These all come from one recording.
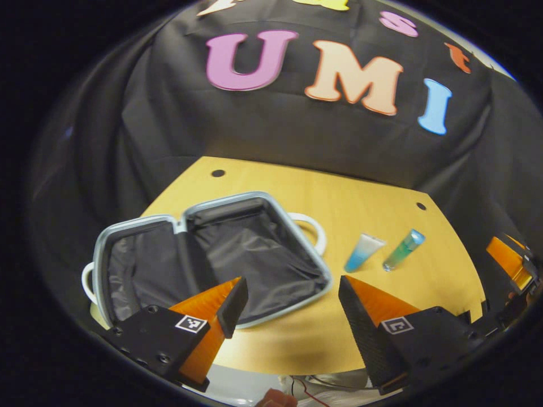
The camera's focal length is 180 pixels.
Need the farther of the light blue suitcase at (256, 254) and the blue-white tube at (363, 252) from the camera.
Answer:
the light blue suitcase
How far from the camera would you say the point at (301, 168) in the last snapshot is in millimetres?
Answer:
709 mm
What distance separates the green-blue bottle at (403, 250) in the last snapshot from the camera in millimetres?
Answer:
291 mm
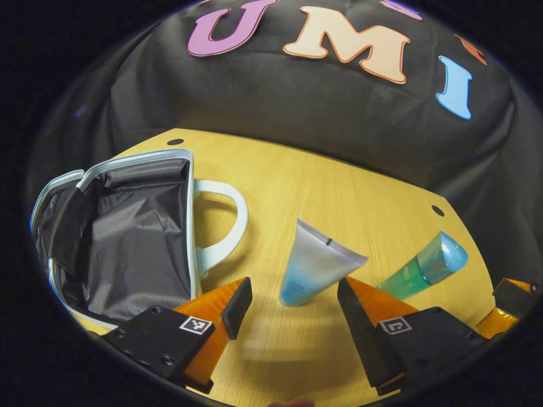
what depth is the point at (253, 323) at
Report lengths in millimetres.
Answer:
151 mm
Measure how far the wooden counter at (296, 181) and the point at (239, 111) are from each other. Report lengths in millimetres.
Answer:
328 mm
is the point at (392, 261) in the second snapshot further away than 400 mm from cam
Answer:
no
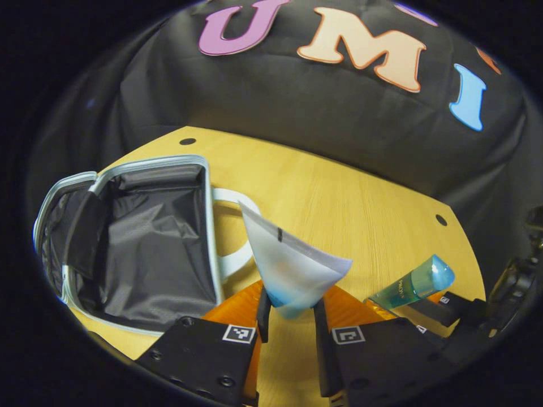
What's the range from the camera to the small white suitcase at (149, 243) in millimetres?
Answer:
219 mm
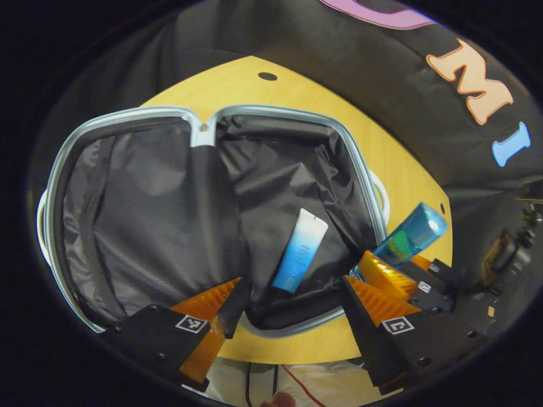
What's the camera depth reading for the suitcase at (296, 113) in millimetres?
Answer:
241 mm
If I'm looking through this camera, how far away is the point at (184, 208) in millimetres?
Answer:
167 mm
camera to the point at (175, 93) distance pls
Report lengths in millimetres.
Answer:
265 mm
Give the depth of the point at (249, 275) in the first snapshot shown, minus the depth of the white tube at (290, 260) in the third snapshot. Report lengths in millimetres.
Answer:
250 mm
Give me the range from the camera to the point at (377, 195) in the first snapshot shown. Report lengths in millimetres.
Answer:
614 mm
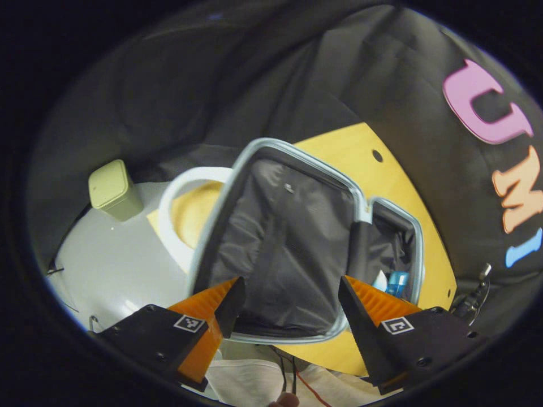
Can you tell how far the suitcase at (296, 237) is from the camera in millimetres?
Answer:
250 mm
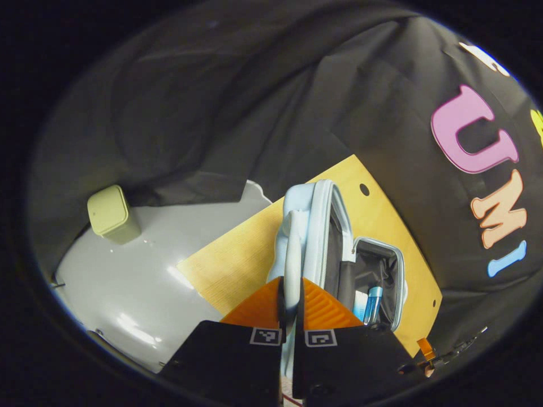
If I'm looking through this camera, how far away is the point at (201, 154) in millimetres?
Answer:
650 mm
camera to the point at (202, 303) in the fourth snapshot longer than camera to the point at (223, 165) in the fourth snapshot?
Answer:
no
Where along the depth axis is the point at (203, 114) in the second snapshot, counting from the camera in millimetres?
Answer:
524 mm
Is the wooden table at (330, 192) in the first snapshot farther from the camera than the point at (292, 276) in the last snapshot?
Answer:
yes
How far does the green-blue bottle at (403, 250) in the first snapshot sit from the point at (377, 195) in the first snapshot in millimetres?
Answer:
381 mm
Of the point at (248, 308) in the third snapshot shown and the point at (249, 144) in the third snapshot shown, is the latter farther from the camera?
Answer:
yes
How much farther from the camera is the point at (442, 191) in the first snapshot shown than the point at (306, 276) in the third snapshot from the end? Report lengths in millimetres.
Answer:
351 mm
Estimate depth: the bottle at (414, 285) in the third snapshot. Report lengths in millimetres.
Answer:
108 mm
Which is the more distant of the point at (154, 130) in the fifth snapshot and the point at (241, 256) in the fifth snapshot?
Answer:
the point at (154, 130) in the fifth snapshot
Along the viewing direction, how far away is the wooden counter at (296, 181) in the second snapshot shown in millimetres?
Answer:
382 mm
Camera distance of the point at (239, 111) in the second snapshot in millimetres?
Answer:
489 mm
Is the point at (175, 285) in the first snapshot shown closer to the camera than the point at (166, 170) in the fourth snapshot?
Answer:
no
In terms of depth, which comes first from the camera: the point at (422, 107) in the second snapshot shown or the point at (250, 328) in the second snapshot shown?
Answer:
the point at (250, 328) in the second snapshot shown
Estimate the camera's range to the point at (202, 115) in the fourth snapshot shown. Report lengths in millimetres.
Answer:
274 mm
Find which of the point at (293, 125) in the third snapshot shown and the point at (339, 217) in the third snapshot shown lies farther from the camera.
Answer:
the point at (293, 125) in the third snapshot shown
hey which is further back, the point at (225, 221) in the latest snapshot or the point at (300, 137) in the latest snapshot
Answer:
the point at (225, 221) in the latest snapshot
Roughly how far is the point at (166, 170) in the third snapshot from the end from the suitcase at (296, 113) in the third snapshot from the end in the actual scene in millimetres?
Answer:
200 mm
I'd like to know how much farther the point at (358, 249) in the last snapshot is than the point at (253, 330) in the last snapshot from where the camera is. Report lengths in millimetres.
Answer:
332 mm
